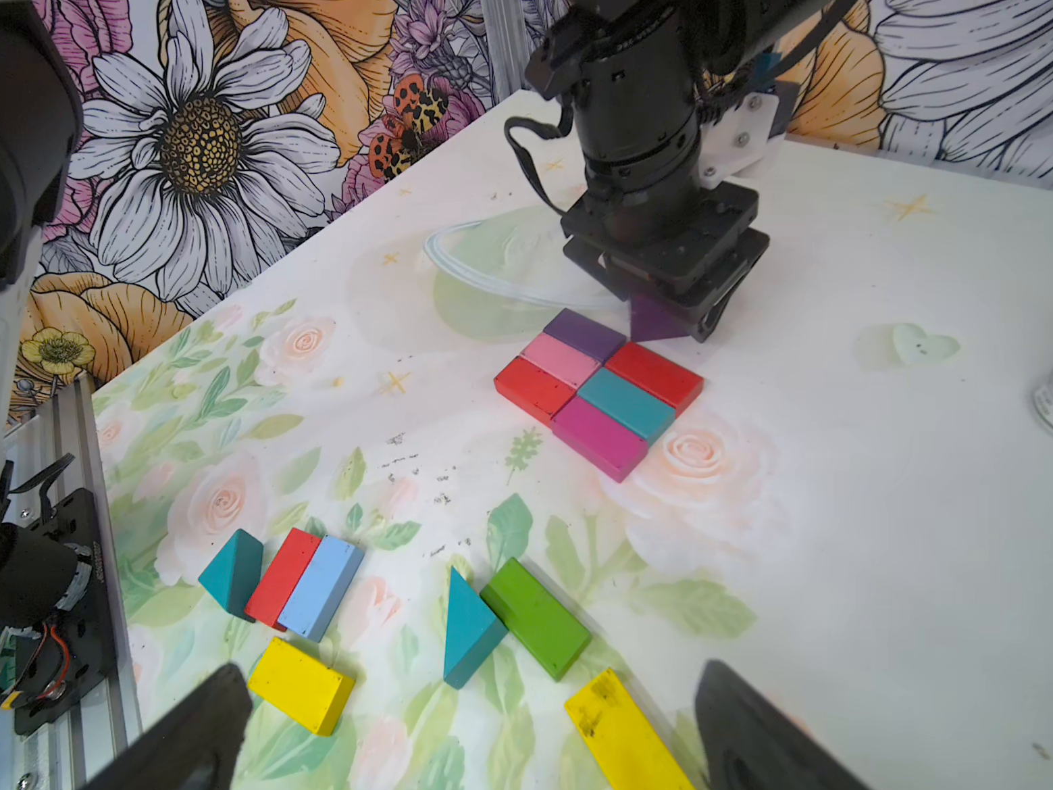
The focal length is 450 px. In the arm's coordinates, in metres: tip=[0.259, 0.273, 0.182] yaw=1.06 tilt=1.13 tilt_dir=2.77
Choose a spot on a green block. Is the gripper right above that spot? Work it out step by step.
Green block: at (534, 615)
Spot straight below the gripper: (570, 745)
Error right in the image ≈ -0.011 m
Error up in the image ≈ 0.055 m
Image right, in the arm's axes = (cos(yaw), sin(yaw)) = (cos(1.06), sin(1.06)) = (0.489, 0.872)
Image up, in the arm's axes = (-sin(yaw), cos(yaw)) = (-0.872, 0.489)
Move = error right × image right + error up × image up = -0.011 × (0.489, 0.872) + 0.055 × (-0.872, 0.489) = (-0.053, 0.017) m
Target = tip + move = (0.259, 0.273) + (-0.053, 0.017) = (0.206, 0.290) m
Distance to move = √((-0.053)² + 0.017²) = 0.056 m
Lined up (within 0.02 m)? 0.056 ≥ 0.02, so no
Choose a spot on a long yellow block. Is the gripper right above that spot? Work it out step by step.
Long yellow block: at (629, 743)
Spot straight below the gripper: (570, 745)
Error right in the image ≈ 0.028 m
Error up in the image ≈ 0.000 m
Image right, in the arm's axes = (cos(yaw), sin(yaw)) = (cos(1.06), sin(1.06)) = (0.489, 0.872)
Image up, in the arm's axes = (-sin(yaw), cos(yaw)) = (-0.872, 0.489)
Move = error right × image right + error up × image up = 0.028 × (0.489, 0.872) + 0.000 × (-0.872, 0.489) = (0.014, 0.024) m
Target = tip + move = (0.259, 0.273) + (0.014, 0.024) = (0.273, 0.297) m
Distance to move = √(0.014² + 0.024²) = 0.028 m
Lined up (within 0.02 m)? 0.028 ≥ 0.02, so no
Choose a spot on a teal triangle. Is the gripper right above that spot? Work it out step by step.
Teal triangle: at (465, 631)
Spot straight below the gripper: (570, 745)
Error right in the image ≈ -0.047 m
Error up in the image ≈ 0.046 m
Image right, in the arm's axes = (cos(yaw), sin(yaw)) = (cos(1.06), sin(1.06)) = (0.489, 0.872)
Image up, in the arm's axes = (-sin(yaw), cos(yaw)) = (-0.872, 0.489)
Move = error right × image right + error up × image up = -0.047 × (0.489, 0.872) + 0.046 × (-0.872, 0.489) = (-0.063, -0.018) m
Target = tip + move = (0.259, 0.273) + (-0.063, -0.018) = (0.196, 0.255) m
Distance to move = √((-0.063)² + (-0.018)²) = 0.066 m
Lined up (within 0.02 m)? 0.066 ≥ 0.02, so no
